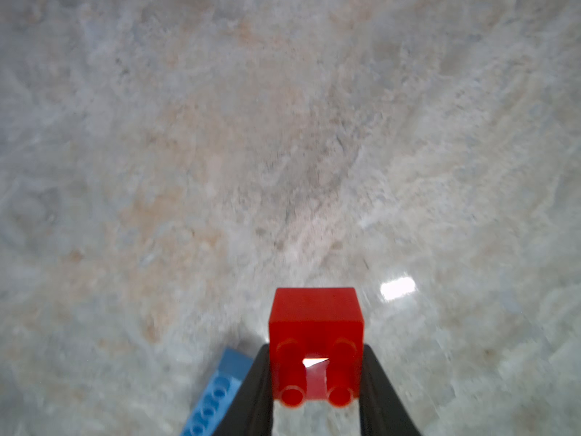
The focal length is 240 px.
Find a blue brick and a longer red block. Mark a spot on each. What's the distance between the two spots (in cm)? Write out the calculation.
Blue brick: at (210, 411), depth ≈ 15.4 cm
Longer red block: at (309, 332), depth ≈ 7.8 cm
Gap in the image plane ≈ 10.3 cm
Depth gap = 15.4 - 7.8 = 7.6 cm
Straight-line distance = √(gap in the image plane² + depth gap²) = √(10.3² + 7.6²) = 12.8 cm
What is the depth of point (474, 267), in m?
0.154
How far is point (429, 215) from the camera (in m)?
0.144
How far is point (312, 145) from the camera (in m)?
0.131
